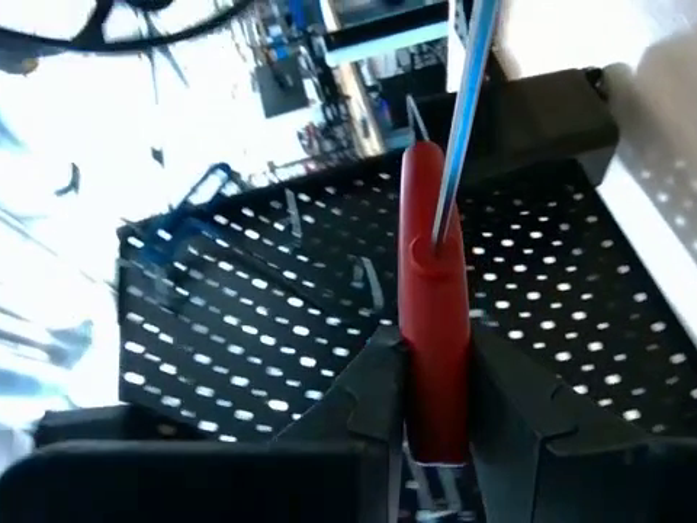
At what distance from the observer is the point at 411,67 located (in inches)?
132.68

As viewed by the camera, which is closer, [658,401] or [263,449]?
[263,449]

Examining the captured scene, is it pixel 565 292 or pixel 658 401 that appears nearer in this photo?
pixel 658 401

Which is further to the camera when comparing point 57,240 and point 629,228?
point 57,240

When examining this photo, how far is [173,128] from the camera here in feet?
12.158

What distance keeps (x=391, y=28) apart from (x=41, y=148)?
2281 millimetres

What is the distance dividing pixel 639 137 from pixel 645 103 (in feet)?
0.086

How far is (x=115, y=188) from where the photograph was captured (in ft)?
11.493

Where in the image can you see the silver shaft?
(465, 100)

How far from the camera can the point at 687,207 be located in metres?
0.305

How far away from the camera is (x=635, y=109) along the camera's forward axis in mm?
333

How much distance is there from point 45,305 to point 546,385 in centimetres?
339.4

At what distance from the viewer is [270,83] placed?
347.6cm

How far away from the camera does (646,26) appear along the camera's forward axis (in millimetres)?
297

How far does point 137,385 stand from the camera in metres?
0.355

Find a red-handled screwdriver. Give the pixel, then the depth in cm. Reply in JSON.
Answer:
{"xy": [436, 314], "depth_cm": 9.1}

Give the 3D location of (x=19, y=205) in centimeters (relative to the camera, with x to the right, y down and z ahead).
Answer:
(-190.9, -32.6, 294.1)

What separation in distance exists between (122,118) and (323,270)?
3588mm

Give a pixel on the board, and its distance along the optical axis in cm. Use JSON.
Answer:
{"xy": [263, 334], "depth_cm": 36.4}

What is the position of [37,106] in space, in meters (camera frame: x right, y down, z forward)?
(-1.878, -0.939, 3.050)
